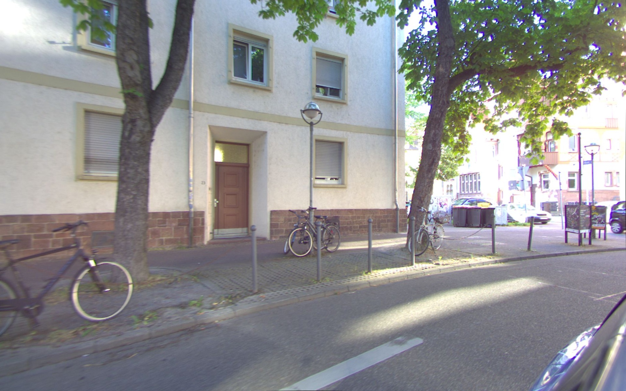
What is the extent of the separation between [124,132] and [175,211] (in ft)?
13.2

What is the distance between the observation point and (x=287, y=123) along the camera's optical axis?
35.7ft

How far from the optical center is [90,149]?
26.1 feet

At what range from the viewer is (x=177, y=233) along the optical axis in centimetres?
892

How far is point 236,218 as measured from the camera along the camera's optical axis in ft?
35.1

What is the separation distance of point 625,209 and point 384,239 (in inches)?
525

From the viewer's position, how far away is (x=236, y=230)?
35.1 ft

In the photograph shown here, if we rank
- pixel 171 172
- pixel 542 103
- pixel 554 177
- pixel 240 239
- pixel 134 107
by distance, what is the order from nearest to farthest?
pixel 134 107 < pixel 171 172 < pixel 240 239 < pixel 542 103 < pixel 554 177

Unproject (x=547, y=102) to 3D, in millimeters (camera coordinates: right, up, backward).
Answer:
(7985, 2874, -10823)

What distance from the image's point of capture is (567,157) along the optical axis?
1321 inches

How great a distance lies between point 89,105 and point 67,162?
1.40 metres

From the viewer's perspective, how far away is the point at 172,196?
29.3ft

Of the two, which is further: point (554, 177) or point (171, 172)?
point (554, 177)

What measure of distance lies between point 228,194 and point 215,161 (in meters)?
1.13

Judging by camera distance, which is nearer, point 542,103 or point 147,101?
point 147,101

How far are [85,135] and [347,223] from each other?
8.31m

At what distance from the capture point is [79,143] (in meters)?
7.69

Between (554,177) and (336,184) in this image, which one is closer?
(336,184)

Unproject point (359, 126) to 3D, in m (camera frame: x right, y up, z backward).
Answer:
(1.91, 2.36, -12.27)

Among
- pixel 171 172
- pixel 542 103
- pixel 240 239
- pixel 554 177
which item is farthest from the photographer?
pixel 554 177

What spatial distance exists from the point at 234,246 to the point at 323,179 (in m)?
4.20

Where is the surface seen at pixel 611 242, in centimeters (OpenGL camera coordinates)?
(989, -161, -1059)

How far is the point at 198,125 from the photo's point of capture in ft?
30.8
